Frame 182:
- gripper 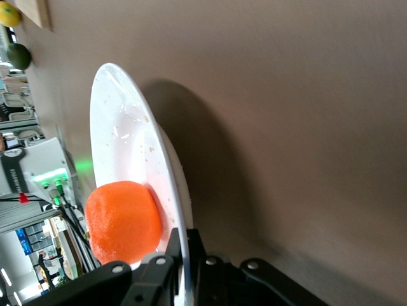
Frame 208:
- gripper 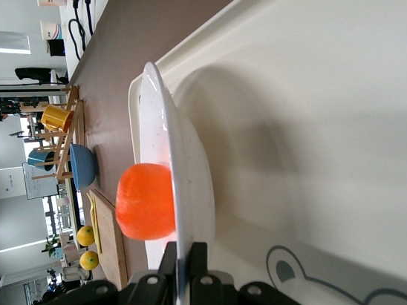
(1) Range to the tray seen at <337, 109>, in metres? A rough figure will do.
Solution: approx. 0.14 meters
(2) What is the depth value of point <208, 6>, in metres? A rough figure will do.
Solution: approx. 0.22 meters
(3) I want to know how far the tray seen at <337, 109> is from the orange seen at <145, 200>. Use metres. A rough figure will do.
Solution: approx. 0.15 meters
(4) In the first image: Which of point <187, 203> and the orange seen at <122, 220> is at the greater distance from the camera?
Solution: the orange seen at <122, 220>
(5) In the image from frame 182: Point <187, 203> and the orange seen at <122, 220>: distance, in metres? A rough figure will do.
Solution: approx. 0.09 meters
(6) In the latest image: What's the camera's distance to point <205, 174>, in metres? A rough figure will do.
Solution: approx. 0.19 meters
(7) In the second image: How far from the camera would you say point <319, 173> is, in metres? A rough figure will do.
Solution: approx. 0.15 meters
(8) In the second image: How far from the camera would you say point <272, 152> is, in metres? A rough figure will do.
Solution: approx. 0.18 meters
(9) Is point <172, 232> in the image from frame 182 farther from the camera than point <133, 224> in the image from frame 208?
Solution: no
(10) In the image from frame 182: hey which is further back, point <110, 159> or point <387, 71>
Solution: point <110, 159>
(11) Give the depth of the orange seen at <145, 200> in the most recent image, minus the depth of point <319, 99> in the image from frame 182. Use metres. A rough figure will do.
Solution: 0.12 meters
